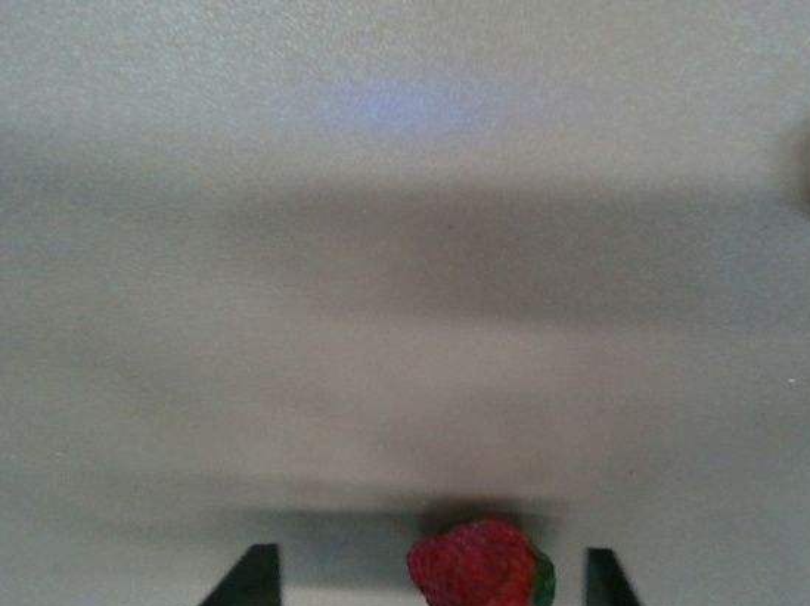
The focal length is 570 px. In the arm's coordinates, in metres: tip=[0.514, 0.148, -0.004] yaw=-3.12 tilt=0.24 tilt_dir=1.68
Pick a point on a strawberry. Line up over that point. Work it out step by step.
Strawberry: at (483, 578)
Spot straight below the gripper: (438, 563)
Offset right in the image ~ 0.012 m
Offset up in the image ~ 0.011 m (as if seen from straight overhead; perspective puts the point's pixel below the landing spot)
Image right, in the arm's axes = (cos(yaw), sin(yaw)) = (cos(-3.12), sin(-3.12)) = (-1.000, -0.022)
Image up, in the arm's axes = (-sin(yaw), cos(yaw)) = (0.022, -1.000)
Move = offset right * image right + offset up * image up = 0.012 * (-1.000, -0.022) + 0.011 * (0.022, -1.000) = (-0.012, -0.011) m
Target = tip + move = (0.514, 0.148) + (-0.012, -0.011) = (0.502, 0.137) m
Distance to move = sqrt((-0.012)**2 + (-0.011)**2) = 0.016 m
Lined up before moving (within 0.02 m)? 0.016 < 0.02, so yes
